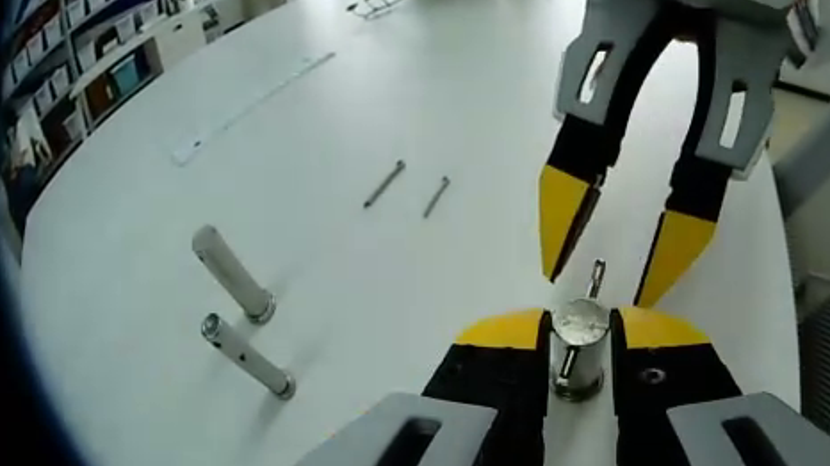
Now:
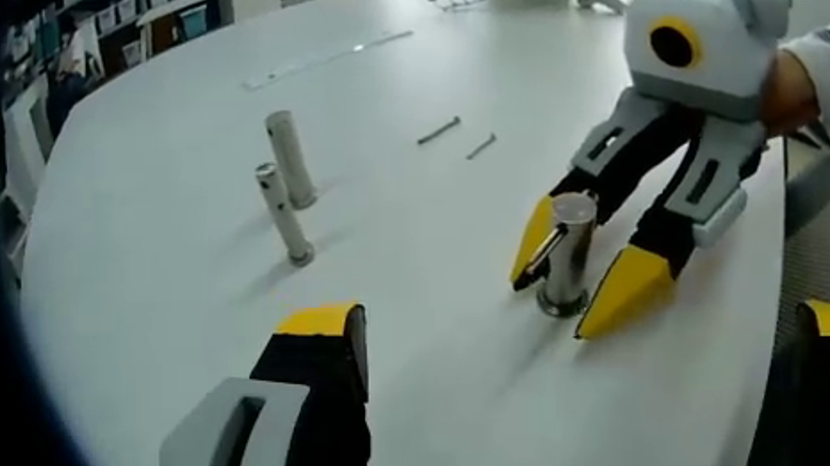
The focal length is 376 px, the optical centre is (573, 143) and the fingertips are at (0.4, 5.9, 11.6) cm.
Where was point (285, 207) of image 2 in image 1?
[246, 353]
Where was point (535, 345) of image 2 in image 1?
[565, 433]
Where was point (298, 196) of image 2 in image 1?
[254, 310]
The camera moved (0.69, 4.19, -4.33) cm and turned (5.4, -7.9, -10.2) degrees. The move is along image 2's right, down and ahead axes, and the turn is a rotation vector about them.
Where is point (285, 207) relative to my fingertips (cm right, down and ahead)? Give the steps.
Same point in image 1: (246, 353)
Lens distortion: too large to triangulate
Estimated depth ≈ 15.1 cm
Right of the camera ≈ -15.0 cm
Down from the camera ≈ 3.3 cm
From the fingertips = (right, down, depth) - fingertips = (-15.0, 3.3, 15.1) - (0.4, 5.9, 11.6) = (-15.4, -2.6, 3.5) cm
If I closed now, would that point be between the fingertips? no
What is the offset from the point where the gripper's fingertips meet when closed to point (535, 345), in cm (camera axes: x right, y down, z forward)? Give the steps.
Same point in image 1: (565, 433)
Lens distortion: too large to triangulate
Estimated depth ≈ 15.9 cm
Right of the camera ≈ -1.8 cm
Down from the camera ≈ 9.6 cm
From the fingertips = (right, down, depth) - fingertips = (-1.8, 9.6, 15.9) - (0.4, 5.9, 11.6) = (-2.2, 3.7, 4.3) cm
If I closed now, would that point be between the fingertips? no
